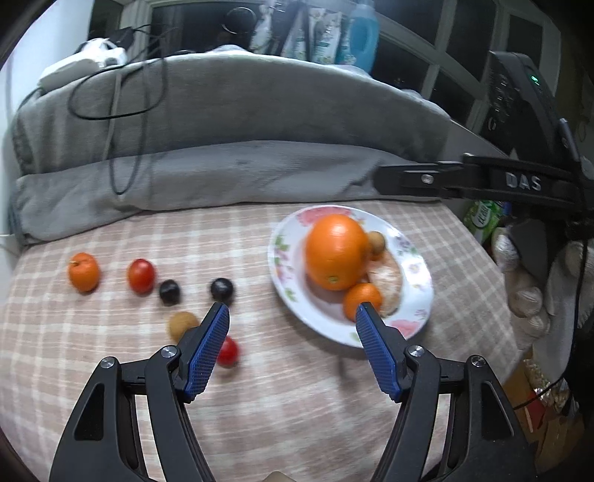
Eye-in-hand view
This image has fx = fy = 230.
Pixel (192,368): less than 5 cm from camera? No.
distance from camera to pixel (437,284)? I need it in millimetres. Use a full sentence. Pixel (437,284) appears at a camera distance of 260 mm.
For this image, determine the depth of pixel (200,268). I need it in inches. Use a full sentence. The estimated depth of pixel (200,268) from the camera is 8.7 in.
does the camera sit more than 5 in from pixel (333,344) Yes.
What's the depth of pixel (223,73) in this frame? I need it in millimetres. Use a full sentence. In this image, the depth of pixel (223,73) is roughly 213 mm.
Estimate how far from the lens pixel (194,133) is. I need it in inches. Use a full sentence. Measured from the camera, pixel (194,133) is 10.2 in away.
